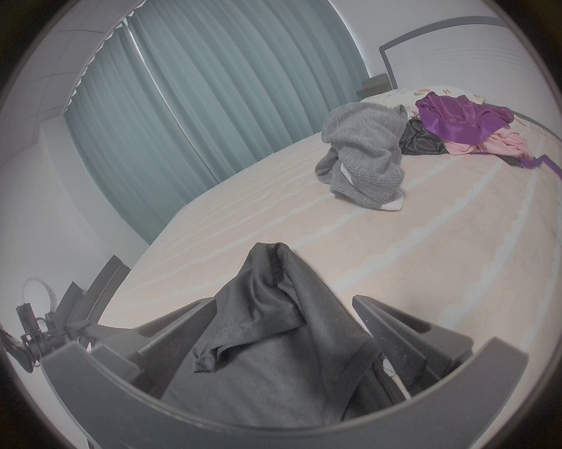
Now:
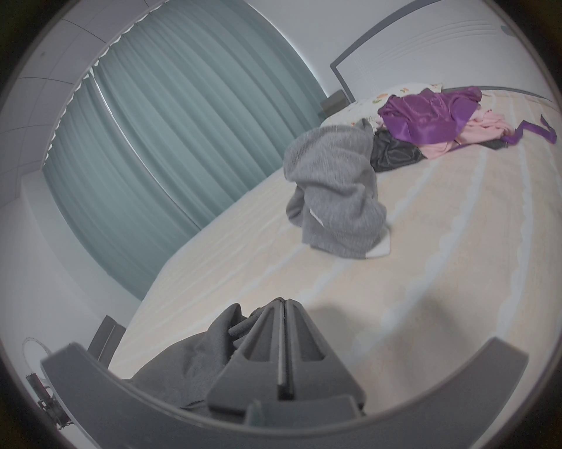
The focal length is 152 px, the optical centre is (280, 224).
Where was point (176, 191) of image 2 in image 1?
[201, 142]
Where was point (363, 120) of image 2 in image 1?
[401, 107]
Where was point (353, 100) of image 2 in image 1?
[395, 87]
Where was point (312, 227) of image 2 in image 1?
[341, 179]
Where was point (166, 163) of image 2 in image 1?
[195, 114]
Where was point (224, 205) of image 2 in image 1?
[247, 163]
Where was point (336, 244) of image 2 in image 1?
[359, 193]
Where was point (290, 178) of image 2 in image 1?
[328, 138]
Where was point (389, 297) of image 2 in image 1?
[395, 237]
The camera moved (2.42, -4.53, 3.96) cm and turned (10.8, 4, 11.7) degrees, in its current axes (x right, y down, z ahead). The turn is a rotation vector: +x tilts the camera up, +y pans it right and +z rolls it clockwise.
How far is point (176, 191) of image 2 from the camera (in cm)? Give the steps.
Same point in image 1: (201, 142)
Lens distortion: too large to triangulate
Depth by eye ~ 117.2 cm
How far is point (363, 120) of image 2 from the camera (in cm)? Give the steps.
Same point in image 1: (401, 107)
Lens distortion: too large to triangulate
Depth by eye ~ 26.3 cm
